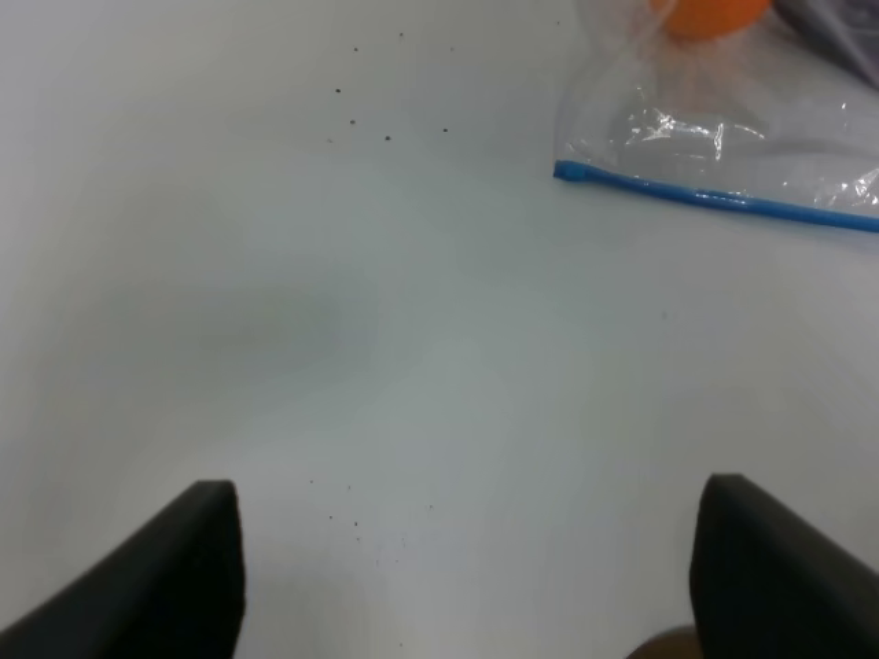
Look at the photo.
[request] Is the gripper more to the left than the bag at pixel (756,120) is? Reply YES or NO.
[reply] YES
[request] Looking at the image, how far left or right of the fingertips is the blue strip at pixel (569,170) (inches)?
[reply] right 2.6
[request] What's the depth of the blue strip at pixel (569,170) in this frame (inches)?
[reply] 18.1
